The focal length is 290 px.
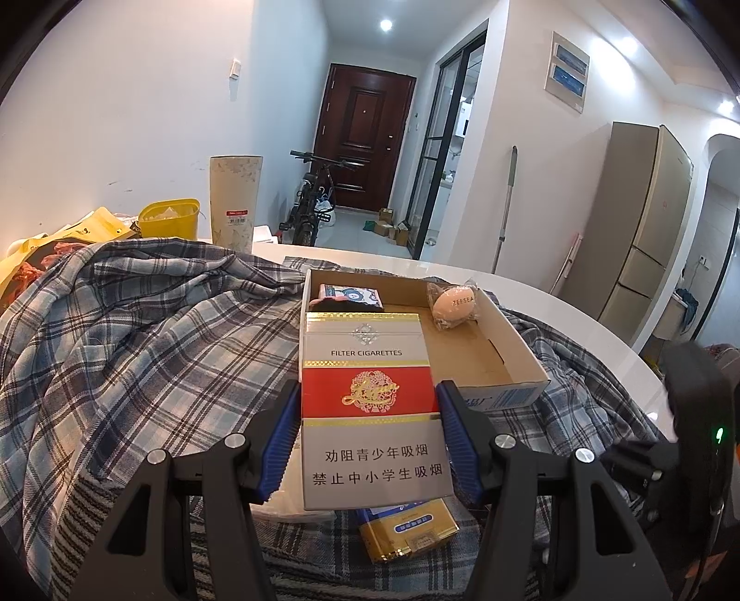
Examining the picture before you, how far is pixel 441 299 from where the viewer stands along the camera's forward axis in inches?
13.64

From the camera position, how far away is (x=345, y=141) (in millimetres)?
3483

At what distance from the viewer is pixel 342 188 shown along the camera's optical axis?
12.661 ft

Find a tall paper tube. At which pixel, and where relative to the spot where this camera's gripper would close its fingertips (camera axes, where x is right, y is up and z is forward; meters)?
(235,204), offset (-0.194, 0.191, 0.226)

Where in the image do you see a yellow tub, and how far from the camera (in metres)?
(169, 219), 0.308 metres

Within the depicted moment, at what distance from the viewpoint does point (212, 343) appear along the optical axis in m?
0.254

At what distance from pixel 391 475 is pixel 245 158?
1.329 feet

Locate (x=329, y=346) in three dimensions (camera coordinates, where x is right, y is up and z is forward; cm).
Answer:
(-1.7, -1.5, 11.9)

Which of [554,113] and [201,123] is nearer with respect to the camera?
[201,123]

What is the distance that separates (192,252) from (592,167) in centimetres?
214.4

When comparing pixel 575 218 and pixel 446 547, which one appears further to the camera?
pixel 575 218

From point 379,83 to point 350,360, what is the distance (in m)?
4.335

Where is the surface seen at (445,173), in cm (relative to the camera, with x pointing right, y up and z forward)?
(70.0, 129.2, 235.9)

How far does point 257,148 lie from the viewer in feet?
4.814

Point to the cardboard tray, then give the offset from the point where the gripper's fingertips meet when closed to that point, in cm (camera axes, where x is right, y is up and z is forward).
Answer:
(504, 369), offset (16.0, -3.4, 17.6)

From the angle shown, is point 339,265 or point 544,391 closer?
point 544,391

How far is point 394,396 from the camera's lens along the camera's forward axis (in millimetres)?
109

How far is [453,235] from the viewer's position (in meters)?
1.597

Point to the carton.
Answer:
(409,532)

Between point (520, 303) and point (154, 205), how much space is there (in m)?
0.707

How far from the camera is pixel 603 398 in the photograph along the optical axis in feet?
0.894

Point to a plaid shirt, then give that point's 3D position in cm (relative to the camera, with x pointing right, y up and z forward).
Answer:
[138,333], at (-24.3, -2.2, 22.5)

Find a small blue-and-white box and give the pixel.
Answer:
(353, 296)
